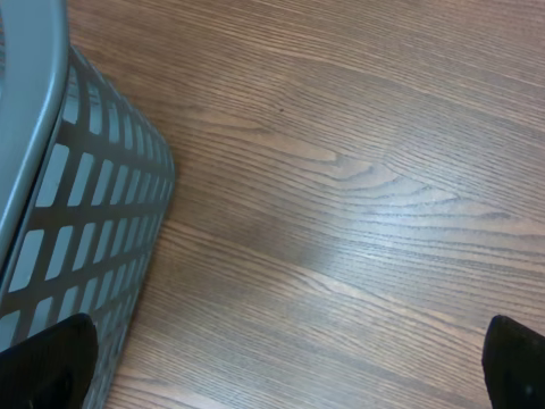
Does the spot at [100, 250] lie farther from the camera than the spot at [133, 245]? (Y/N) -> N
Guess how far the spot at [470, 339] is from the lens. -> Approx. 36.7 cm
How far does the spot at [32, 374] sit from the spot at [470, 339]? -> Approx. 40.0 cm
